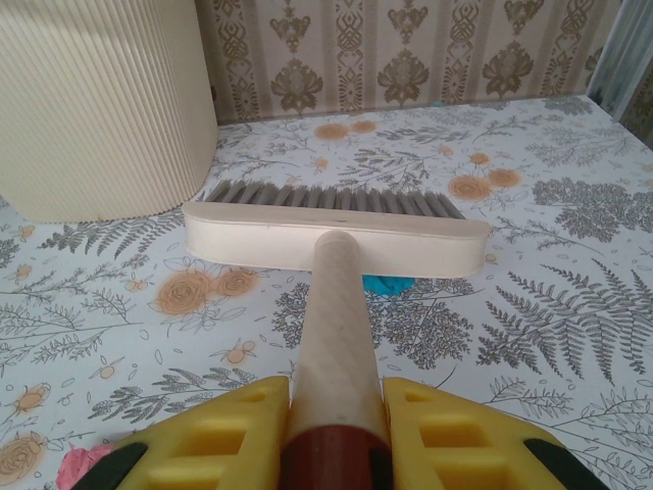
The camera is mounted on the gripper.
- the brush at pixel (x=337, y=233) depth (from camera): 7.1 inches.
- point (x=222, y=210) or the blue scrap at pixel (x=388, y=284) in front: Point (x=222, y=210).
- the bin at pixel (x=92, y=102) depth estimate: 11.6 inches.
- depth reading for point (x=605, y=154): 16.7 inches.
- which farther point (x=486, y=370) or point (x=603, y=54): Point (x=603, y=54).
